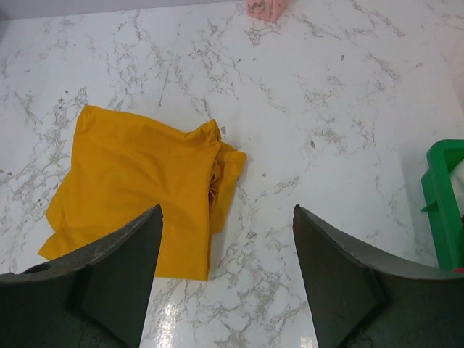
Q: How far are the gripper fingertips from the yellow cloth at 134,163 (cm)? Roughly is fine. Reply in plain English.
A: Straight-line range from the fingertips to the yellow cloth at 134,163: 25 cm.
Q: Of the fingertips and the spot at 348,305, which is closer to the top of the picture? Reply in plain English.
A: The fingertips are closer to the top edge than the spot at 348,305.
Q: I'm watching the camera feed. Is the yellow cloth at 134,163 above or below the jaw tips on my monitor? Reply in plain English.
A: The yellow cloth at 134,163 appears above the jaw tips in the frame.
